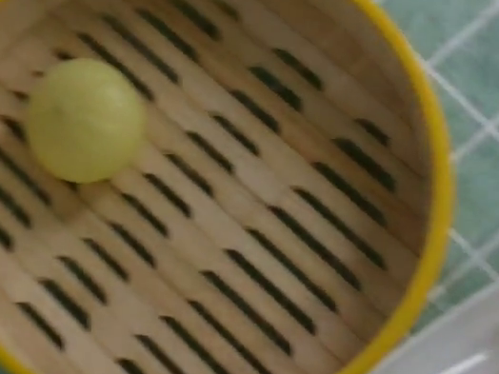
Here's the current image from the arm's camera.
Input: Width of the yellow bun seen at (86, 119) please. Use m.
Output: about 0.053 m
